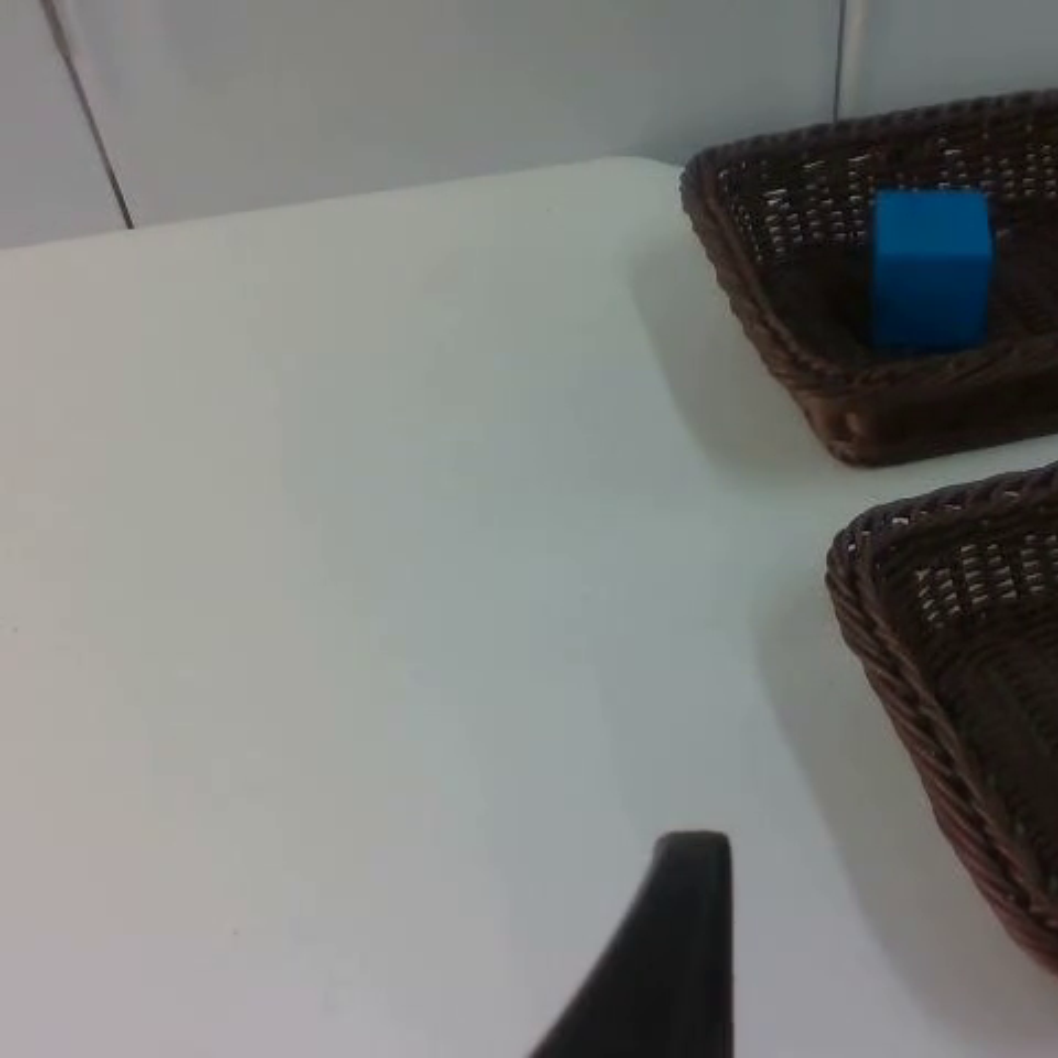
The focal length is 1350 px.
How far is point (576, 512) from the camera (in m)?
0.572
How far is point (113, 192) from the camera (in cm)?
69.7
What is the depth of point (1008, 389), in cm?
55.1
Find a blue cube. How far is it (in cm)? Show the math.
Pixel: (933, 247)
Opposite edges: (873, 270), (990, 270)
Apparent size = 990 - 873 = 117 px
Physical size: about 5.0 cm
Depth = focal length * physical size / apparent size = 1350 * 5.0 / 117 = 57.7 cm
